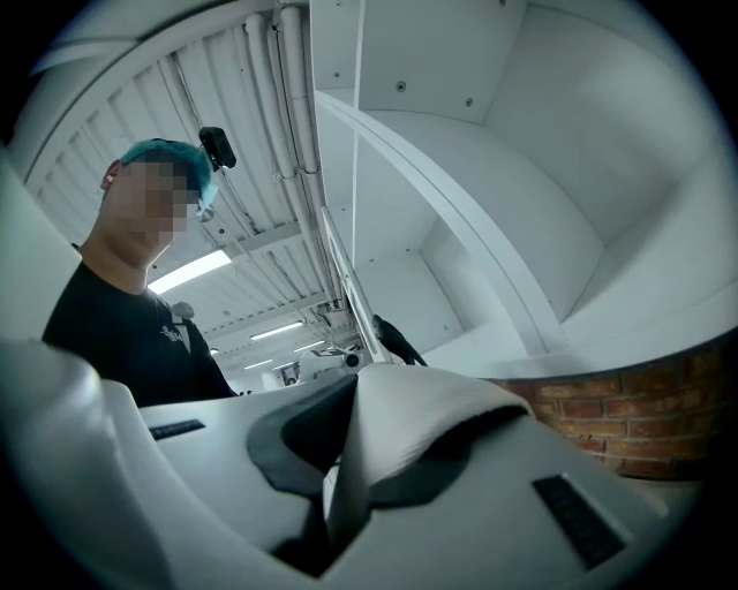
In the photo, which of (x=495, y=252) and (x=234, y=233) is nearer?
(x=495, y=252)

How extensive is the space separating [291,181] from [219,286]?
85.34 inches

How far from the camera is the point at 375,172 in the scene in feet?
0.855

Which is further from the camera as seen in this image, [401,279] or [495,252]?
[401,279]

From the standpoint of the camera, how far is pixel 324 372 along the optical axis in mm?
223

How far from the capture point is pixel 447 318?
0.498 metres

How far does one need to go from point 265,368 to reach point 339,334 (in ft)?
7.501

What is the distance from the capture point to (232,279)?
220.5 cm

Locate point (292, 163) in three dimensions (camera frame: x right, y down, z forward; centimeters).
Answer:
(-48.8, -84.3, 93.6)

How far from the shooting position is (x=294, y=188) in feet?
3.605

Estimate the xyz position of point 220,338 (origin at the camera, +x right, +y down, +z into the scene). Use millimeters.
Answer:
(-3160, 1002, 3062)

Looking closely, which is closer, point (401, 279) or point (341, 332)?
point (401, 279)

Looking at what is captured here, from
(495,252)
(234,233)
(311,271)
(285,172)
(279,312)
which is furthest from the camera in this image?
(279,312)

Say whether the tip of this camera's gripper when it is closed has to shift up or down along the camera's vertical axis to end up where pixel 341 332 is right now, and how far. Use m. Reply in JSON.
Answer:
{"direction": "down", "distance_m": 0.829}

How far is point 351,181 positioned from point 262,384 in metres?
5.008

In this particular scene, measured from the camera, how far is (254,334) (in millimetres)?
3377

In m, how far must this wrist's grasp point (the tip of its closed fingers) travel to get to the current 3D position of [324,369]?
0.140

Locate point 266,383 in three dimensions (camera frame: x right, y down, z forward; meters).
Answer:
(-2.563, 2.340, 3.819)

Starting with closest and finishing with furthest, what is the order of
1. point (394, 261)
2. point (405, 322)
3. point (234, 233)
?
point (405, 322) < point (394, 261) < point (234, 233)

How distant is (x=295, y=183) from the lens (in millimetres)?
1076

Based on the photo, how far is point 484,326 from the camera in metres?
0.399

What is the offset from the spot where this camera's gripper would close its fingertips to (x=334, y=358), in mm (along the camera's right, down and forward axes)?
(-39, 42, 130)

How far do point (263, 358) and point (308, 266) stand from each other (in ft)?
9.193

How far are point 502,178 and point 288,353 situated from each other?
447.4 centimetres

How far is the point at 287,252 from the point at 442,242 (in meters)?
2.251

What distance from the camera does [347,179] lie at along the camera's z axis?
22.37 inches

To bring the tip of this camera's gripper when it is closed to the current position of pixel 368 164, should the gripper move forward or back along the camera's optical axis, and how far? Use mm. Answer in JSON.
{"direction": "forward", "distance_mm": 136}
